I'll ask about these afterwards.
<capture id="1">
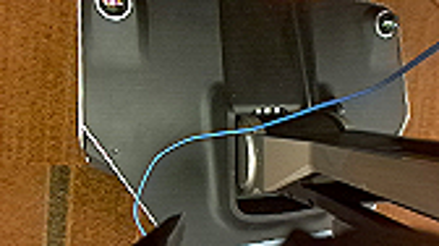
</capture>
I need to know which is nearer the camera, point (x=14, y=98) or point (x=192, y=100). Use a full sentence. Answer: Checking point (x=14, y=98) against point (x=192, y=100), the one with less depth is point (x=192, y=100).
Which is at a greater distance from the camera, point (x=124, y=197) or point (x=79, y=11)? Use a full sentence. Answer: Measured from the camera, the farther of point (x=124, y=197) and point (x=79, y=11) is point (x=124, y=197).
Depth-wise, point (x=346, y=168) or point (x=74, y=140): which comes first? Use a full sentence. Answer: From the camera's viewpoint, the closer of point (x=346, y=168) and point (x=74, y=140) is point (x=346, y=168).
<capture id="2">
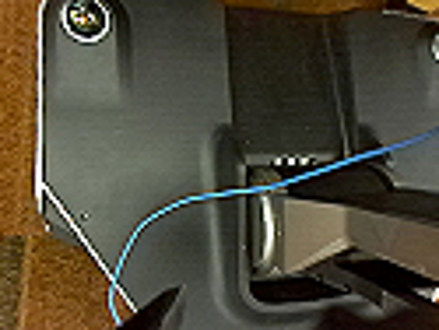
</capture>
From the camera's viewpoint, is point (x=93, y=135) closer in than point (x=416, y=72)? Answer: yep
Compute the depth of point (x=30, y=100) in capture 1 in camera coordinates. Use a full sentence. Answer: The distance from the camera to point (x=30, y=100) in capture 1 is 599mm.
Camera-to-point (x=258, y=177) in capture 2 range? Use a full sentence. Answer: The scene depth at point (x=258, y=177) in capture 2 is 357mm.
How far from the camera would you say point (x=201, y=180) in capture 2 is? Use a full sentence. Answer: Seen from the camera, point (x=201, y=180) in capture 2 lies at a depth of 398mm.
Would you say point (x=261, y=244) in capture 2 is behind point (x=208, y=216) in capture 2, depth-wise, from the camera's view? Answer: nope
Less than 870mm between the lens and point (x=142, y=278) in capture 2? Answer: yep
